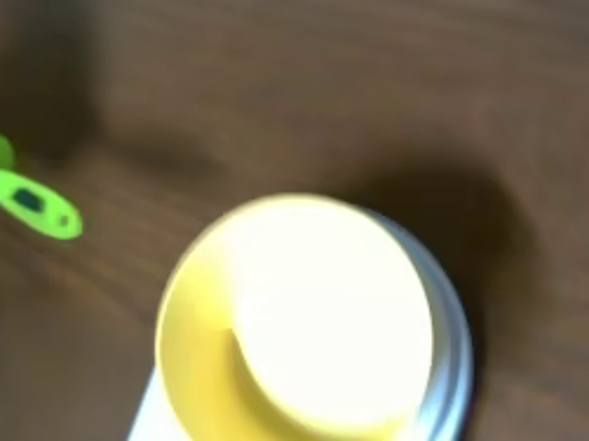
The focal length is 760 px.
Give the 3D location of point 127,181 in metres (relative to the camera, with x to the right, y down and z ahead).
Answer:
(-0.105, -0.024, 0.467)

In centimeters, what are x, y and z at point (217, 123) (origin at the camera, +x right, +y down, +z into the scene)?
(-4.8, -5.8, 45.5)

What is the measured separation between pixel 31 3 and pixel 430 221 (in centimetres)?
34.6

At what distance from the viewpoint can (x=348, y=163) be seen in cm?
41.8

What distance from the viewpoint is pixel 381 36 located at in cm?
43.1

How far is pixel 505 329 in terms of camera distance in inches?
14.36

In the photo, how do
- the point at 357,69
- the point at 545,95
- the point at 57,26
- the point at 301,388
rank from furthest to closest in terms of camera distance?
the point at 57,26
the point at 357,69
the point at 545,95
the point at 301,388

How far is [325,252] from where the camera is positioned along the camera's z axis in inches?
13.73

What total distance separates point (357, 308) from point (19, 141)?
29.2cm

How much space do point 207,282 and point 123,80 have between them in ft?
0.661

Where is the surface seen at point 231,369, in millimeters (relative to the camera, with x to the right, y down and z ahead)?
(-31, 70, 357)

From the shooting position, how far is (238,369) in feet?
1.172

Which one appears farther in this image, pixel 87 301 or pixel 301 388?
pixel 87 301

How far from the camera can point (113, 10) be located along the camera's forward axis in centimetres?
51.4

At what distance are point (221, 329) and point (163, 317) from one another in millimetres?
36

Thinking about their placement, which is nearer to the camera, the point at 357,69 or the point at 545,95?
the point at 545,95

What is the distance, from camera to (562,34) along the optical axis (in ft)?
1.298

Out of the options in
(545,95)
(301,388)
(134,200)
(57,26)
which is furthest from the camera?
(57,26)

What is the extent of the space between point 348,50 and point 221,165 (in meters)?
0.097

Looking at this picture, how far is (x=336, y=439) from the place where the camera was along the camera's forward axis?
33.2 cm

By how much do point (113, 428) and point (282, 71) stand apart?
0.746ft

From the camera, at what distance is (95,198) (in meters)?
0.473
